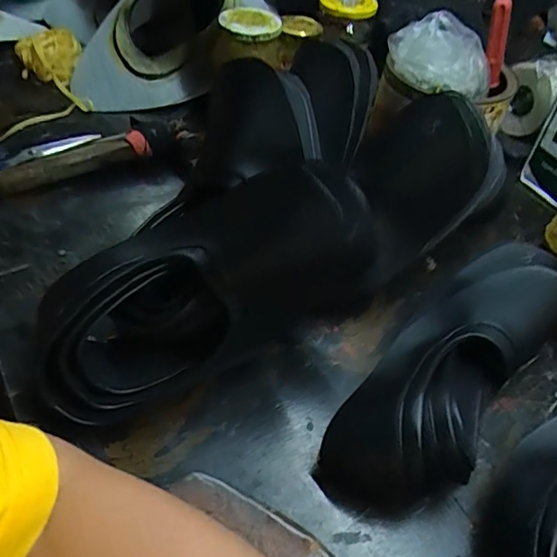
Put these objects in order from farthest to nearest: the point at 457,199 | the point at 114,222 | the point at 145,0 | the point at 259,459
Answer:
the point at 145,0 > the point at 114,222 > the point at 457,199 > the point at 259,459

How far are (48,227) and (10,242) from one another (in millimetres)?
40

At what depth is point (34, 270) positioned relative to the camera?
0.49 metres

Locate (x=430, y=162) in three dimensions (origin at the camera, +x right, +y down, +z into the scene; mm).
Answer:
(117, -89, 427)

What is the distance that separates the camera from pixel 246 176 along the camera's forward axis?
0.41 metres

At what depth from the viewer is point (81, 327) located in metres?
0.35

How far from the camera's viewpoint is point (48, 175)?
557 mm

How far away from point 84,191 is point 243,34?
23.1cm

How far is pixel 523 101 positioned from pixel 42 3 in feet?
2.36

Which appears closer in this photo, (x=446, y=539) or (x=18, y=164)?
(x=446, y=539)

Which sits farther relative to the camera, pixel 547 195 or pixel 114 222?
pixel 547 195

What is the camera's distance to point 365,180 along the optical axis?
447 millimetres

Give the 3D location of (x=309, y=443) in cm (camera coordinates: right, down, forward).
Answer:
(2.3, 12.4, 39.6)

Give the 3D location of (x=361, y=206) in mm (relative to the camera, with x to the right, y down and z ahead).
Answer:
(56, -48, 370)

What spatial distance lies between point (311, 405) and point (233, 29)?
0.39 metres

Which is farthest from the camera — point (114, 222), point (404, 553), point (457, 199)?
point (114, 222)

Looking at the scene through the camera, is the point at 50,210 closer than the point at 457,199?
No

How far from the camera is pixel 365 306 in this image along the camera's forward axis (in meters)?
0.50

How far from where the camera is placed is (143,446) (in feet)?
1.23

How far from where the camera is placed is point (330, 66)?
0.46 metres

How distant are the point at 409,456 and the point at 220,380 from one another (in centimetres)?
15.4

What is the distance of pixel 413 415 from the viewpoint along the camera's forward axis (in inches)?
13.60

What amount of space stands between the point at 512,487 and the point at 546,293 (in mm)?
171
